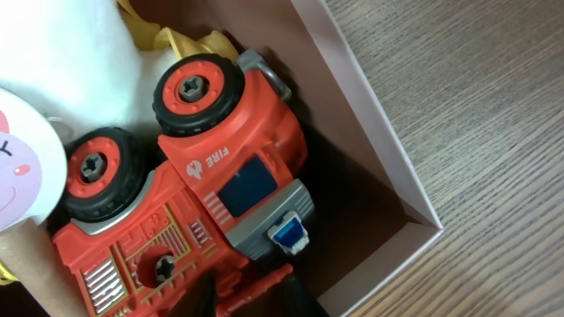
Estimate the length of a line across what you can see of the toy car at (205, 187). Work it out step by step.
Actual size ≈ 8.8 cm
Edge pixels: (60, 256), (304, 141)
Size in the image = √((304 − 60)² + (256 − 141)²) = 270 px
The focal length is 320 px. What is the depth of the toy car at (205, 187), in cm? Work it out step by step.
Distance from the camera = focal length × actual size ÷ size in the image = 320 × 8.8 ÷ 270 = 10.4 cm
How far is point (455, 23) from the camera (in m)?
0.19
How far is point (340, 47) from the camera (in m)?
0.08
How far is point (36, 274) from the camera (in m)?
0.10
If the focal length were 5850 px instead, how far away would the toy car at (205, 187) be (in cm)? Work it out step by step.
Distance from the camera = focal length × actual size ÷ size in the image = 5850 × 8.8 ÷ 270 = 190.7 cm
